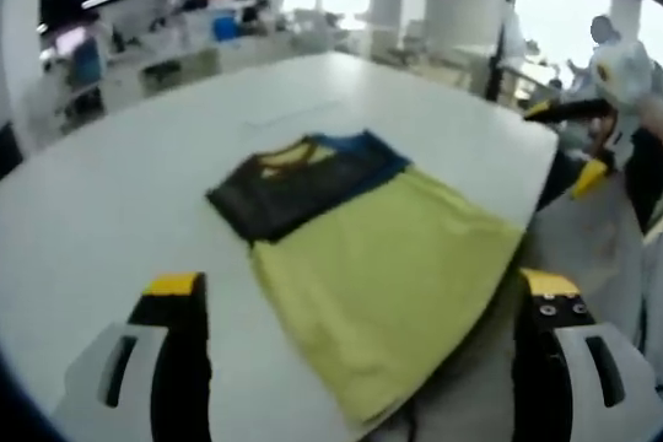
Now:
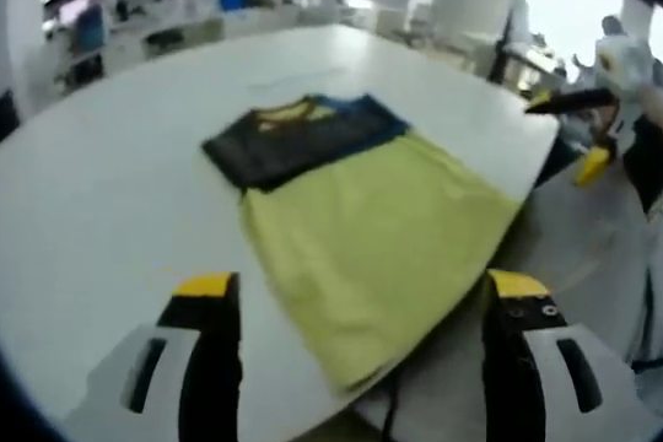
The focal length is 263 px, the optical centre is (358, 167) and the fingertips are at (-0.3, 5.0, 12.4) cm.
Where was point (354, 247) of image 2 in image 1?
[361, 292]
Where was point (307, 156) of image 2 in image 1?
[311, 202]
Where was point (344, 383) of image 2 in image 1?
[359, 418]
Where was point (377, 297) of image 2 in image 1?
[386, 339]
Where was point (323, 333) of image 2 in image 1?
[338, 376]
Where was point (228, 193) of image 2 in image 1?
[236, 245]
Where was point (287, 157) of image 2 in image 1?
[292, 205]
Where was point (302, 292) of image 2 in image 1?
[315, 339]
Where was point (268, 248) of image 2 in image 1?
[280, 299]
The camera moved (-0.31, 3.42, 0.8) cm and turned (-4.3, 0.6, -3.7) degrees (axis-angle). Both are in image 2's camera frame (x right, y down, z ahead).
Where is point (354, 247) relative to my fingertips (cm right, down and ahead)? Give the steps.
Same point in image 1: (361, 292)
Lens distortion: too large to triangulate
Depth by eye ≈ 26.9 cm
Right of the camera ≈ -0.5 cm
Down from the camera ≈ 8.5 cm
From the fingertips = (right, down, depth) − fingertips = (-0.5, 8.5, 26.9) − (-0.3, 5.0, 12.4) = (-0.2, 3.5, 14.5) cm
Between the fingers? no
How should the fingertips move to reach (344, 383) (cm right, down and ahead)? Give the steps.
Same point in image 1: (359, 418)
Lens distortion: too large to triangulate
Depth by eye ≈ 15.5 cm
Right of the camera ≈ -1.2 cm
Down from the camera ≈ 17.2 cm
From the fingertips = (right, down, depth) − fingertips = (-1.2, 17.2, 15.5) − (-0.3, 5.0, 12.4) = (-0.9, 12.2, 3.1) cm
Between the fingers? no
